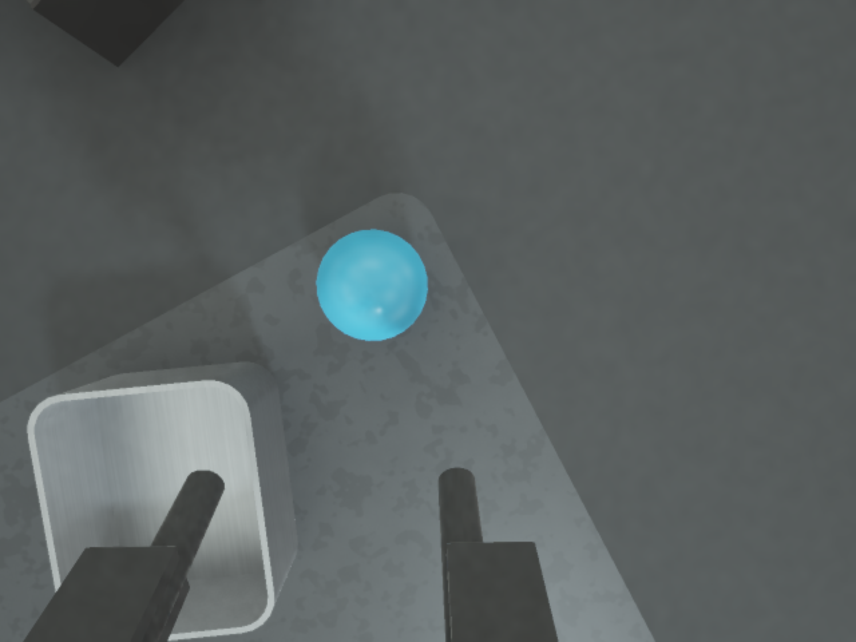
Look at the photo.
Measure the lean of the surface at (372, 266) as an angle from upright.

69°

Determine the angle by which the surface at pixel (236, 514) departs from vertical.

90°

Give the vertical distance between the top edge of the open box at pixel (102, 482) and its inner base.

3.3 cm

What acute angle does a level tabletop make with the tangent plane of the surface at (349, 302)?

24°

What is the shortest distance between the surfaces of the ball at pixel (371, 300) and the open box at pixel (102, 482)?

3.7 cm

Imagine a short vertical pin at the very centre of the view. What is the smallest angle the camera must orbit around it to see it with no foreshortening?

84°

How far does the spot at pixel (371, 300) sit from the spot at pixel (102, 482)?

13.8 cm

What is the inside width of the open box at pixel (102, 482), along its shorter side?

7.1 cm

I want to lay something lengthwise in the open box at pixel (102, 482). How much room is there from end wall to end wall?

8.7 cm

